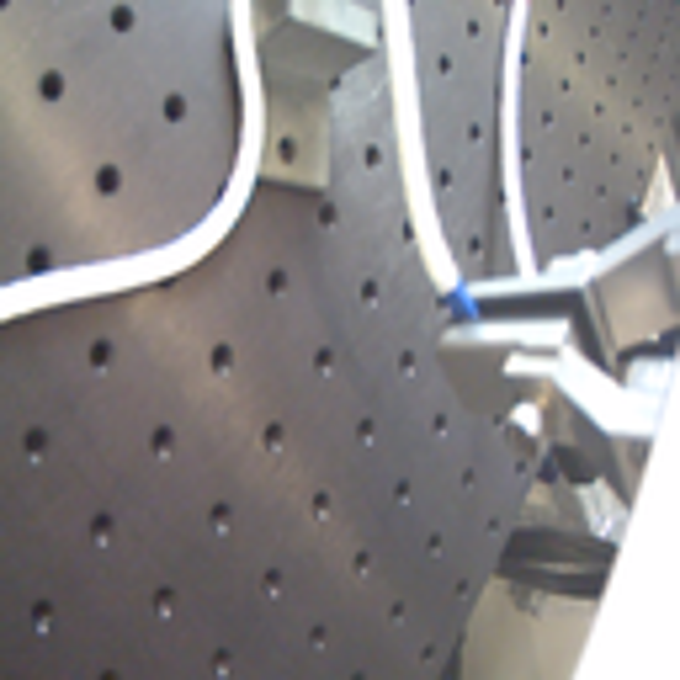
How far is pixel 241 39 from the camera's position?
14.8 cm

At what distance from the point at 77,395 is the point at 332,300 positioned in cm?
8.1

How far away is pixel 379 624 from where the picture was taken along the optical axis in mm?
191

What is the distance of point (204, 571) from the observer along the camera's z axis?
0.153 meters

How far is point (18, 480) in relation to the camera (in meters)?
0.123

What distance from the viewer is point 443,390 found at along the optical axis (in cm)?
20.7

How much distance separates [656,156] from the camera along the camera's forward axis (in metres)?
0.322

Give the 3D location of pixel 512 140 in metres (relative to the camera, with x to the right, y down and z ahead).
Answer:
(0.070, -0.064, 0.221)

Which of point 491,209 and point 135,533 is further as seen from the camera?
point 491,209

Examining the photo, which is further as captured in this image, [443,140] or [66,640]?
[443,140]

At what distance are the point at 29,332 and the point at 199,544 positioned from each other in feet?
0.213

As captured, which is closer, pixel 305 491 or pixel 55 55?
pixel 55 55

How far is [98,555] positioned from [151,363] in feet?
0.137

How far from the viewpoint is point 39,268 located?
140 mm

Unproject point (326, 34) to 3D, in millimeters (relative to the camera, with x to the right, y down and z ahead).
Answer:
(-5, -63, 143)

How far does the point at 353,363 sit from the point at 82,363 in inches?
3.38

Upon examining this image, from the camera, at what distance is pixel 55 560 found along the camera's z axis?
128 mm
